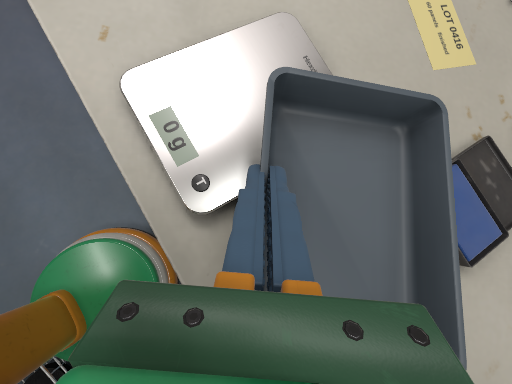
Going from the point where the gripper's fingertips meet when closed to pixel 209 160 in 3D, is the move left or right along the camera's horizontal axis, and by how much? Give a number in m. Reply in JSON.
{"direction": "left", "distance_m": 0.054}

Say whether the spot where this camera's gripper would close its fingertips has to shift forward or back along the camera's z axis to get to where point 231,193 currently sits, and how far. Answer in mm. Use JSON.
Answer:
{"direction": "forward", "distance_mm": 67}

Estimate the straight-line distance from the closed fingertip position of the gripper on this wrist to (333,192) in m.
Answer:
0.064

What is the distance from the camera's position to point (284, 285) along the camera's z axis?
0.246 ft

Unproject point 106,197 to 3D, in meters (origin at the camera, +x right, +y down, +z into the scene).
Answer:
(-0.592, 0.022, 0.930)

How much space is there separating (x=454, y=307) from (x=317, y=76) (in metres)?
0.187

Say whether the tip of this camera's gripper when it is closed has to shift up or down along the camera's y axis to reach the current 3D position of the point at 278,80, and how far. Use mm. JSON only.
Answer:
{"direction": "up", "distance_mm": 70}

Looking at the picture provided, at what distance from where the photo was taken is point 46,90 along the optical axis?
961mm

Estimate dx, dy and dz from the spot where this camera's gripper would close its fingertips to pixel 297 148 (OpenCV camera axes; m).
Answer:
(0.027, -0.025, 0.028)

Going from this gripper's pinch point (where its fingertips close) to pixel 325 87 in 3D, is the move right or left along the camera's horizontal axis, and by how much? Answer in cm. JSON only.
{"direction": "right", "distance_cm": 4.6}

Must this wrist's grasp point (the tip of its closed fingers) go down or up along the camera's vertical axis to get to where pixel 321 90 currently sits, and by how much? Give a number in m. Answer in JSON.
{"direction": "up", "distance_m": 0.067}

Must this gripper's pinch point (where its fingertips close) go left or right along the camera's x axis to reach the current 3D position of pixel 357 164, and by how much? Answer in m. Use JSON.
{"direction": "right", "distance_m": 0.080}

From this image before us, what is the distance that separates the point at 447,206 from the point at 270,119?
0.474ft

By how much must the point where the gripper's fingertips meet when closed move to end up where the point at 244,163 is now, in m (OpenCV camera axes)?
(-0.019, -0.018, 0.074)

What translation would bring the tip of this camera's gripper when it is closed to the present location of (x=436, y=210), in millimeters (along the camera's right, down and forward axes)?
(131, 26, 12)

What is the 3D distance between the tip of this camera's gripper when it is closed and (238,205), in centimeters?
5.8

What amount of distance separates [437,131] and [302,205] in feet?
0.402

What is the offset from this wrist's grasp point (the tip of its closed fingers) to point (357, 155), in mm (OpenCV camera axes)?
(81, -20, 36)

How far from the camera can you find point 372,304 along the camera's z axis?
61 mm

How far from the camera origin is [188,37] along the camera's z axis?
0.275m
